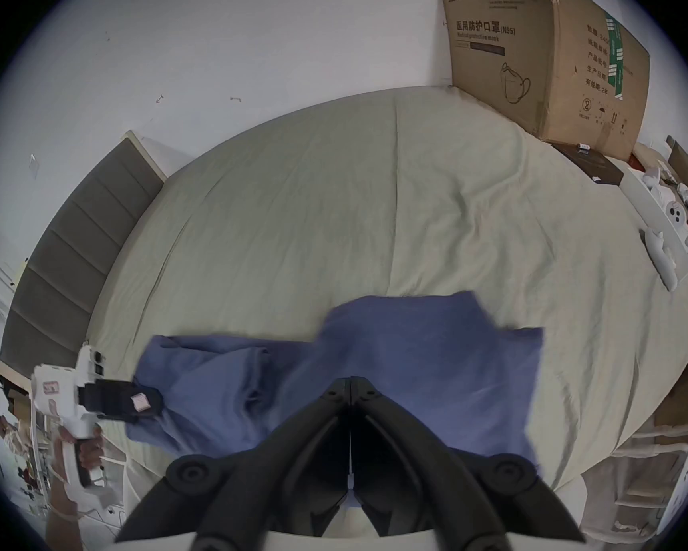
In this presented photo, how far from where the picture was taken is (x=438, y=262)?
0.244 meters

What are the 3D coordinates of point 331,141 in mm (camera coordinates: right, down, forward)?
(-30, -323, 489)

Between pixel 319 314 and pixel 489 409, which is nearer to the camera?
pixel 489 409

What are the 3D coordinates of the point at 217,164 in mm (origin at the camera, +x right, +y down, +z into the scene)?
(-439, -391, 657)

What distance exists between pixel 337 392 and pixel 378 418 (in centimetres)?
2.7

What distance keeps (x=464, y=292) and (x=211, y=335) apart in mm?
313

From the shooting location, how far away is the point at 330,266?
27.8cm

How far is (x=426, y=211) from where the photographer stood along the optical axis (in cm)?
29.0

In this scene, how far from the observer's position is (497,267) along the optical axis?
22.2 cm

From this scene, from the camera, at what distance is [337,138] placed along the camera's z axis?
0.490 meters

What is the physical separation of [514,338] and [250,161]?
69.0 cm

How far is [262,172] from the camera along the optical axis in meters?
0.489

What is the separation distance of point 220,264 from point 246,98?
866mm

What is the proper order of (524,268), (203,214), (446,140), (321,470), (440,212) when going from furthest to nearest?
1. (203,214)
2. (446,140)
3. (440,212)
4. (524,268)
5. (321,470)

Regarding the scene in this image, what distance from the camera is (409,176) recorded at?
34.3cm

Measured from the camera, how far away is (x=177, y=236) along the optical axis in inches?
17.85

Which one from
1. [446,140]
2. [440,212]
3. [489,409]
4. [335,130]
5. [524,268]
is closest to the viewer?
[489,409]

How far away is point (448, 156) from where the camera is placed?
1.168 feet

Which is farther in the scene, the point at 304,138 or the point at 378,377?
the point at 304,138

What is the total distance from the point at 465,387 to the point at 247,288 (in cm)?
28.3

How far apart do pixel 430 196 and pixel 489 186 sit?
10.5cm

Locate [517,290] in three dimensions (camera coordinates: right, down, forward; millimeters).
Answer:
(191, 15, 202)

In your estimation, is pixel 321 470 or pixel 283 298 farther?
pixel 283 298
